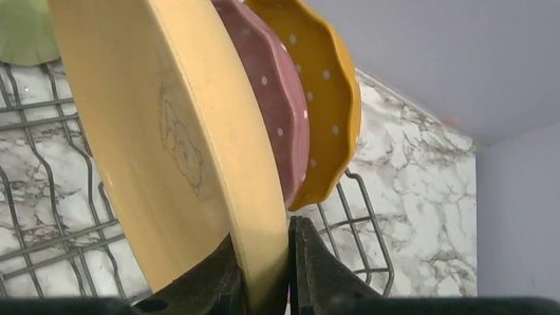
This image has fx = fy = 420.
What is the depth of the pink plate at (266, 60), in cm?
29.4
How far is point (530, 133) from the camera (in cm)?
71.4
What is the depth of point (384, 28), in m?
0.543
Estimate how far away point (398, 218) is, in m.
0.593
